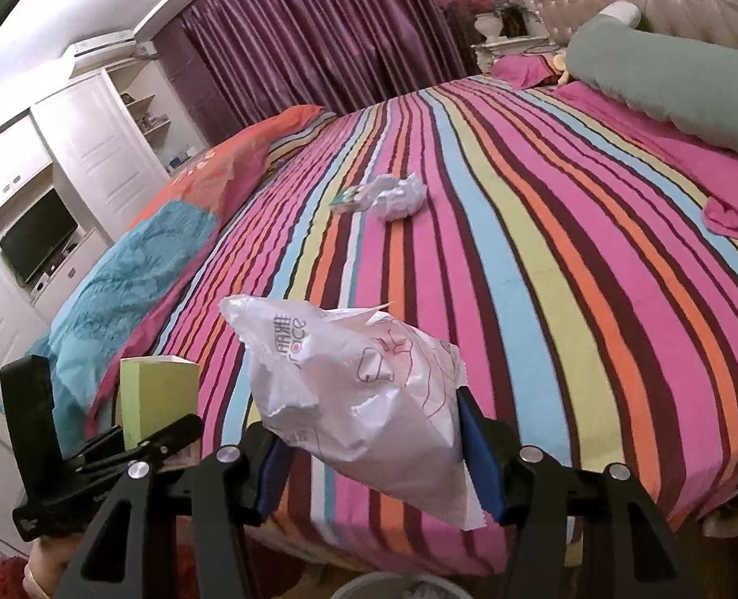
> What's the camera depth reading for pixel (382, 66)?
about 211.6 centimetres
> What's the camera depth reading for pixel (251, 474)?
about 7.1 centimetres
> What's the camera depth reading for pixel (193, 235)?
about 66.4 centimetres
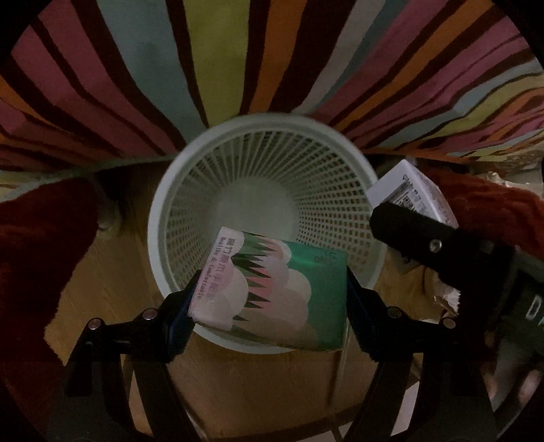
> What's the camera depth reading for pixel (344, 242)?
about 27.1 centimetres
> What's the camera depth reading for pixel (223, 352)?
about 40.9 centimetres
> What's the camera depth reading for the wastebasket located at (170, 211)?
about 17.4 centimetres
